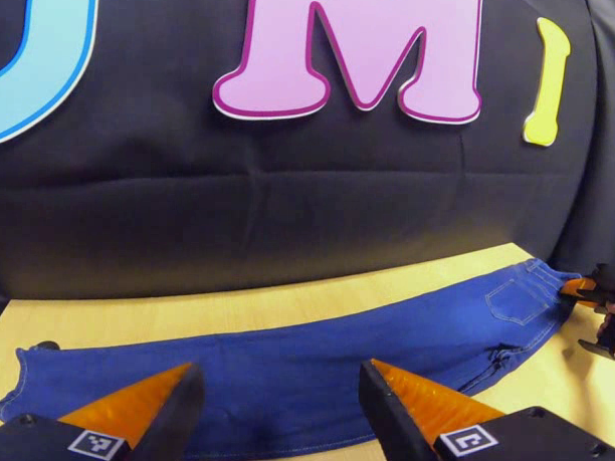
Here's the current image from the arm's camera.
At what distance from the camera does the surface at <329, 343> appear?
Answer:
approx. 40.0 cm
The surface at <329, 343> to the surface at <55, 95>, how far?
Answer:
approx. 44.5 cm
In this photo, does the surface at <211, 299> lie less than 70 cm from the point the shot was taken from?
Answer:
yes
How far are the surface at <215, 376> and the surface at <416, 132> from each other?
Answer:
approx. 41.4 cm
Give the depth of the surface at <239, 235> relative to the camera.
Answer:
approx. 39.1 cm
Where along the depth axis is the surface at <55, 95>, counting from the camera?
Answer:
approx. 19.5 cm
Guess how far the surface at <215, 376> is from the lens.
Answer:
approx. 33.4 cm
